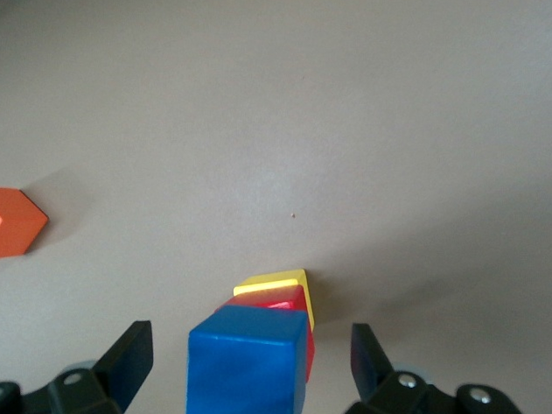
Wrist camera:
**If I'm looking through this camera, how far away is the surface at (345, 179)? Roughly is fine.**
28 cm

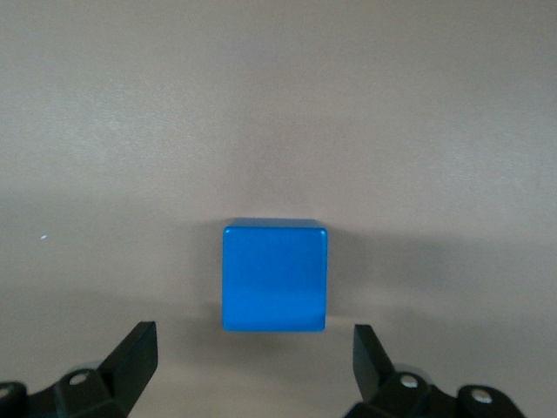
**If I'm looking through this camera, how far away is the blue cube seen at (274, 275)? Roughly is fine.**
15 cm

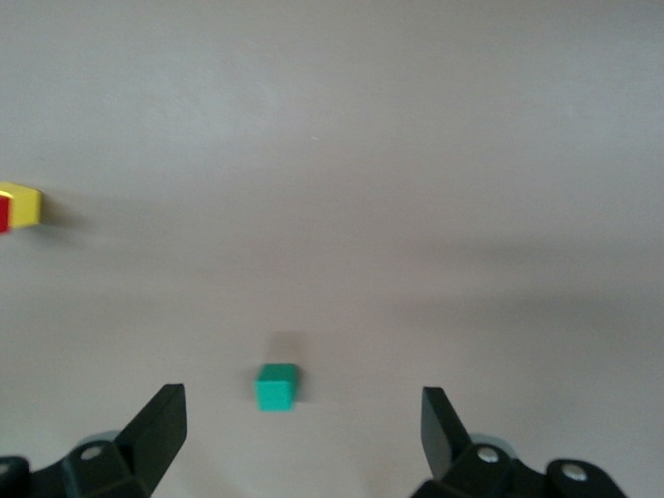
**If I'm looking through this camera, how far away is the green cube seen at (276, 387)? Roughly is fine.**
55 cm

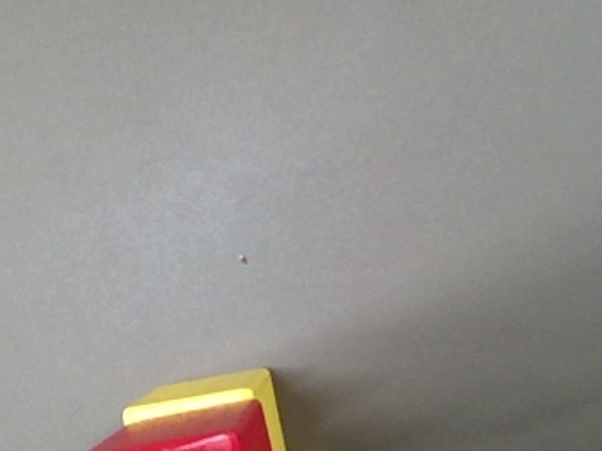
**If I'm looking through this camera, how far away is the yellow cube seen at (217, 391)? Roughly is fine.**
25 cm

